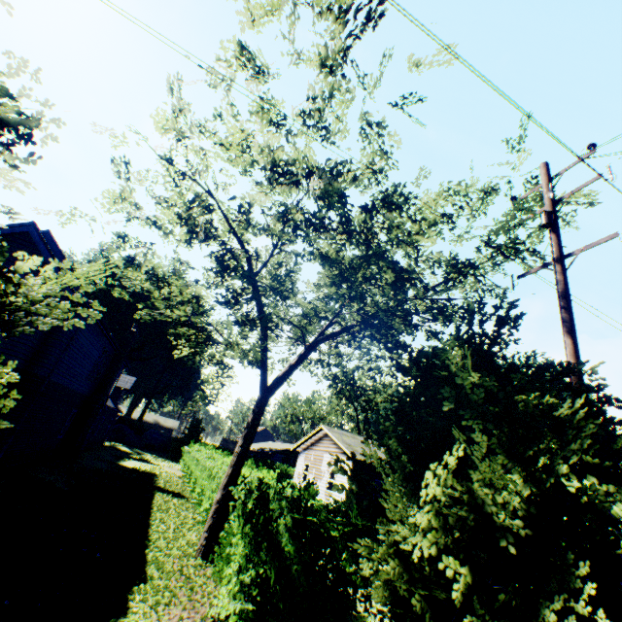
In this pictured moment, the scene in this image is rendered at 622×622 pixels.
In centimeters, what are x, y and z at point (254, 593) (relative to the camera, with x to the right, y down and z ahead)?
(-115, 572, 630)

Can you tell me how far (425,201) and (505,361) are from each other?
721cm

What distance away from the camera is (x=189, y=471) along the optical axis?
23.4 meters

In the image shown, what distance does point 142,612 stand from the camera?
262 inches

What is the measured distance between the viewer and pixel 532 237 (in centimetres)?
1045

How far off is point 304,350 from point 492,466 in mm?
8896

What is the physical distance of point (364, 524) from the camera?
6.29 metres

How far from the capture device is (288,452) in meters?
48.9

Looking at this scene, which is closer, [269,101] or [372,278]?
[269,101]

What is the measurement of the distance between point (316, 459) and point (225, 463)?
14.5 metres

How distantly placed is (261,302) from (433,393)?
815 centimetres

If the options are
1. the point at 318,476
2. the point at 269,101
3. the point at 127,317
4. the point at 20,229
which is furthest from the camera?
the point at 127,317

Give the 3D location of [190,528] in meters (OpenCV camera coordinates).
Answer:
(-4.50, 8.08, 11.57)

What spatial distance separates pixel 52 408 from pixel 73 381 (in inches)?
62.8

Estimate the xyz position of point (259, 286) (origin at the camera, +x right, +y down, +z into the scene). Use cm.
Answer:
(-195, -93, 1164)

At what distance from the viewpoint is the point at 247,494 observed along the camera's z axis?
29.7 feet

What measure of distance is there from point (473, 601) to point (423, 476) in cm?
126

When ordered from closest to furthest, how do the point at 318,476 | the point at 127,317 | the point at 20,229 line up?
1. the point at 20,229
2. the point at 318,476
3. the point at 127,317

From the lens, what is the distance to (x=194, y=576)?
8.30 metres

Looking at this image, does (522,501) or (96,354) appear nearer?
(522,501)

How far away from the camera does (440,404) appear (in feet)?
14.0

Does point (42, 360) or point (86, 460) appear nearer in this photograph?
point (42, 360)

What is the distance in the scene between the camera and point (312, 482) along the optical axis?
29.3ft
